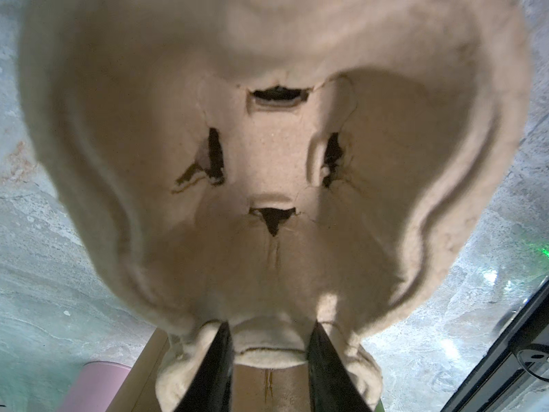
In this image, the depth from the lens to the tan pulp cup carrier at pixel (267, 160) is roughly 10 cm.
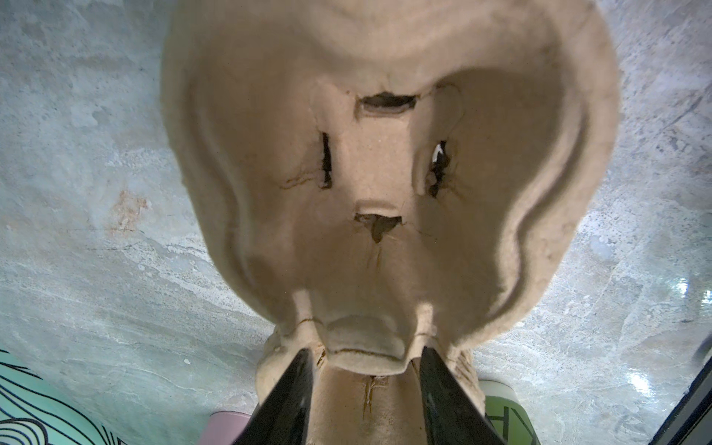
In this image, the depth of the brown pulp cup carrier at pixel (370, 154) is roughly 10 cm.
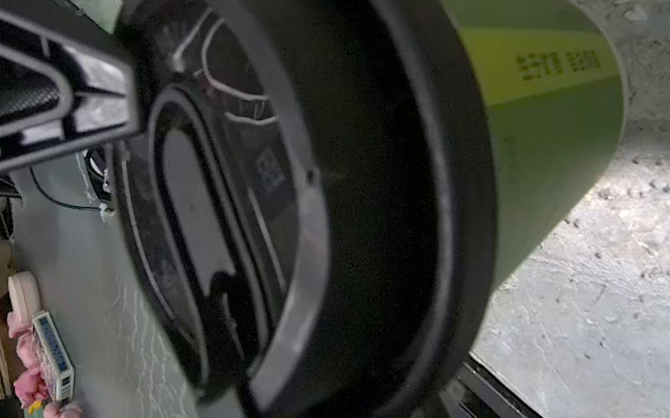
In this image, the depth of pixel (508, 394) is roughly 21 cm.
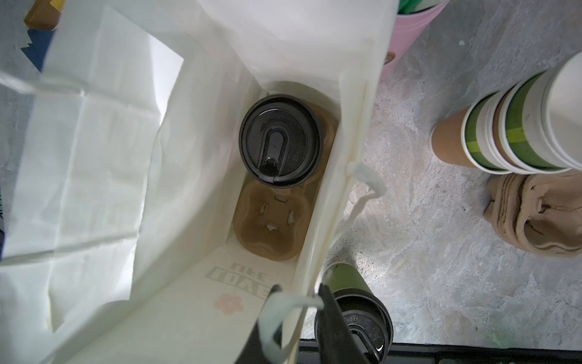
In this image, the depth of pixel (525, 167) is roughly 19 cm.
